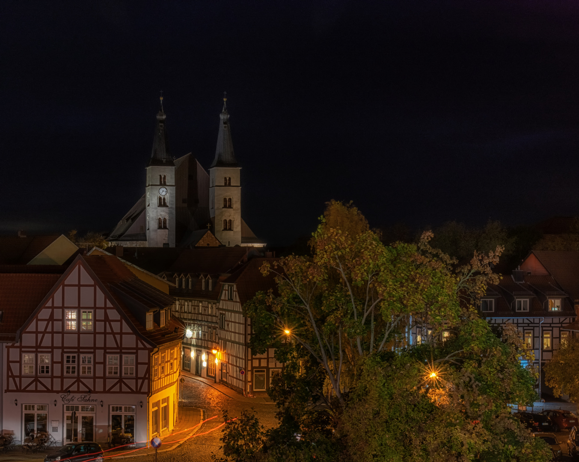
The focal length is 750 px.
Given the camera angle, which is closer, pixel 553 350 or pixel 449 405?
pixel 449 405

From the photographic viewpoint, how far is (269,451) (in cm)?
2353

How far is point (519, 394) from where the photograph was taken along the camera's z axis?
24344mm

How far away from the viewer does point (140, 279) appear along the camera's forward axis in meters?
49.9

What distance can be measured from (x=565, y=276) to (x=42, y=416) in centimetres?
3978

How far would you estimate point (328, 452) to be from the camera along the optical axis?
78.3 ft

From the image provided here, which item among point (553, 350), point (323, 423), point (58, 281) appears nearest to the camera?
point (323, 423)

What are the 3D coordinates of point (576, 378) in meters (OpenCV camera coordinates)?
(16.07, 8.25, 41.81)

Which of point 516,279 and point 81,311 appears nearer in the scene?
point 81,311

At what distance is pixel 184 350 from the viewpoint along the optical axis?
71250 mm

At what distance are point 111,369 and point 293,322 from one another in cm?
1642

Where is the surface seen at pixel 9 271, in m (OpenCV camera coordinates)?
(-18.17, 2.65, 48.50)

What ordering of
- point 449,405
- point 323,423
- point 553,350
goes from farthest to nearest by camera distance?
point 553,350
point 323,423
point 449,405

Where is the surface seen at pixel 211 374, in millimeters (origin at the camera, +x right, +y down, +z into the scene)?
(-6808, 12519, 64938)

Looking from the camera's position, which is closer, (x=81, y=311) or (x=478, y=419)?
(x=478, y=419)

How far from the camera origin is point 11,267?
49344 millimetres

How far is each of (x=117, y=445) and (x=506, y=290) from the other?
100.0 ft

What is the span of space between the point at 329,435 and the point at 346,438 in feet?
6.43

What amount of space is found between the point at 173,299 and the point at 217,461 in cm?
2542

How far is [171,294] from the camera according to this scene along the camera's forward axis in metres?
75.6

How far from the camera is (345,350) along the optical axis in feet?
94.4

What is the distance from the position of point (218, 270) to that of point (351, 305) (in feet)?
148

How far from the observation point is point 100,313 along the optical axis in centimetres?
4050
